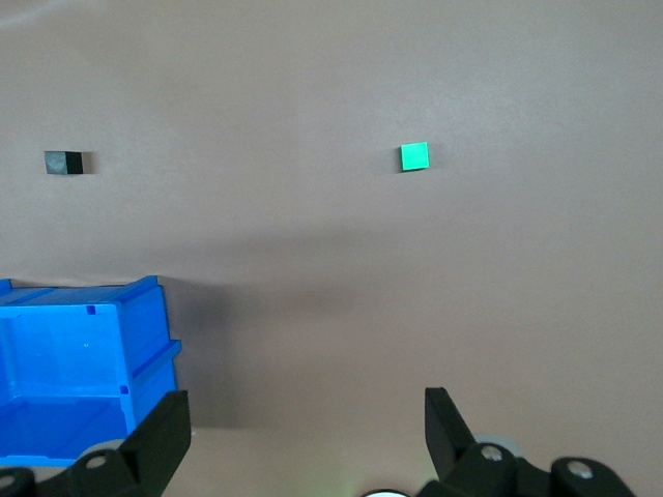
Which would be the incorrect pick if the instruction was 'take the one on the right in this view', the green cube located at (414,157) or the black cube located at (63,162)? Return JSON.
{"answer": "the black cube"}

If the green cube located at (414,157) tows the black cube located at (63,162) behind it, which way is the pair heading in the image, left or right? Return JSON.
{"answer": "right"}

